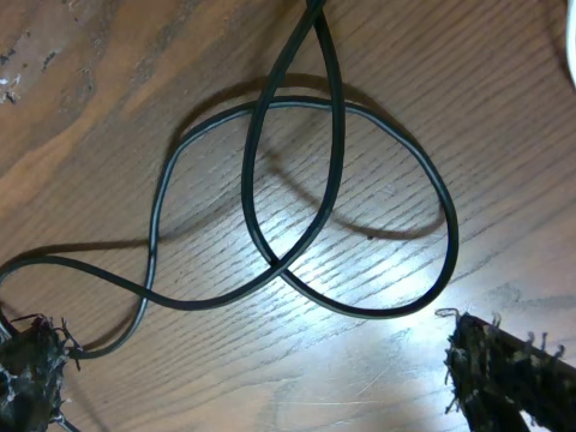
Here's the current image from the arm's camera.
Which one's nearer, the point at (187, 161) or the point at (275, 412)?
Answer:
point at (187, 161)
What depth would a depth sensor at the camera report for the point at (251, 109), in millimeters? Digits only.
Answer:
169
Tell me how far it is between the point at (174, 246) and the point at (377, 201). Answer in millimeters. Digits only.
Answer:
104
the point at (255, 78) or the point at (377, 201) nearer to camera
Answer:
point at (255, 78)
